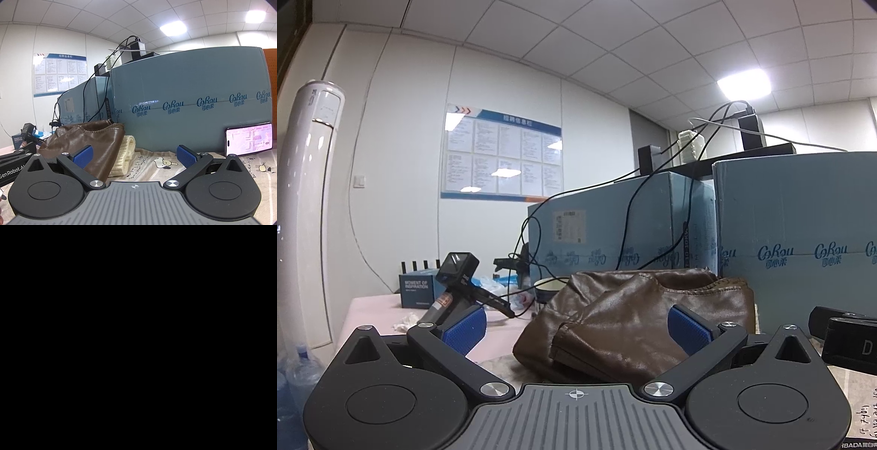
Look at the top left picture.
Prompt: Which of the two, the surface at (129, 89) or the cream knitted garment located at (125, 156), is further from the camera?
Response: surface at (129, 89)

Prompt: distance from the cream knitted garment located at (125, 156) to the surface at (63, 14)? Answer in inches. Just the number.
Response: 101.3

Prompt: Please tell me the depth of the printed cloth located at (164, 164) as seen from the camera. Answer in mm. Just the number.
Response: 273

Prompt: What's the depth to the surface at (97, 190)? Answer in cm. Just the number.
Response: 5.2

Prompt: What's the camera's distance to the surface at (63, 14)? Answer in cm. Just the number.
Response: 151.1

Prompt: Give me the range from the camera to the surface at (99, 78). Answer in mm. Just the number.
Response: 437

